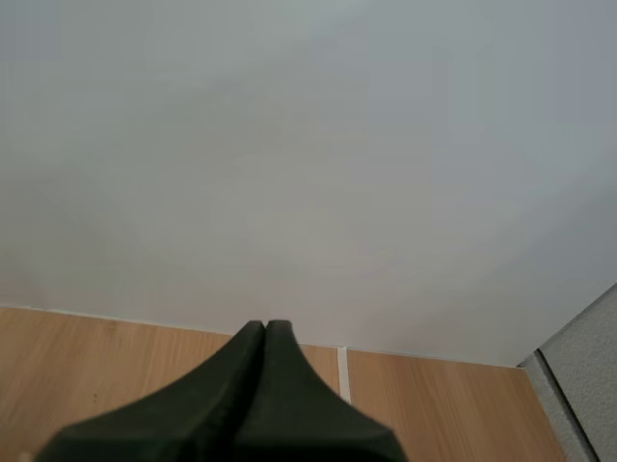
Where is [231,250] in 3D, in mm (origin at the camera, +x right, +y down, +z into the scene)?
(-77, 16, 364)

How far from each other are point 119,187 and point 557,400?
0.563 meters

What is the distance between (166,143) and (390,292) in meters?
0.271

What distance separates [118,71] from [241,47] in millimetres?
85

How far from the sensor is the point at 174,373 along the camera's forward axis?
406 mm

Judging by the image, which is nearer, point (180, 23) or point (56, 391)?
point (180, 23)

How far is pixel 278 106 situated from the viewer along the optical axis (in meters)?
0.266

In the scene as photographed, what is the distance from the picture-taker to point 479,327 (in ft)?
1.515

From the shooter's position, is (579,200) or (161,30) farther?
(579,200)

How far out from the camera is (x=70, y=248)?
1.177 feet

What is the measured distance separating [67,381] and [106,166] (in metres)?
0.234

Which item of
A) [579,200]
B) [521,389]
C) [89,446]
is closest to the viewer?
[89,446]

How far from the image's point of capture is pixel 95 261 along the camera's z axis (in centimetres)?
37.1

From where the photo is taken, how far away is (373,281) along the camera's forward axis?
0.398 meters

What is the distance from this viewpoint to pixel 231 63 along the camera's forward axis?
0.805 ft

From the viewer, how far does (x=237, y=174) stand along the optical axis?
305 mm

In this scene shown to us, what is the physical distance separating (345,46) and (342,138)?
0.215 ft

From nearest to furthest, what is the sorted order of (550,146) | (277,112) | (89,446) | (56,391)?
(89,446)
(277,112)
(550,146)
(56,391)

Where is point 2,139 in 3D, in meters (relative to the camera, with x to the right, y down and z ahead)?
(-0.233, -0.072, 0.279)

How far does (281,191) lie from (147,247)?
148 millimetres

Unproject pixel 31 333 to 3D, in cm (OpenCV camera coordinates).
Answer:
(-30.4, 10.8, 40.2)

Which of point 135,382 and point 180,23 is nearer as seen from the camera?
point 180,23

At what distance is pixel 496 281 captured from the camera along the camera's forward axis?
40.4 cm
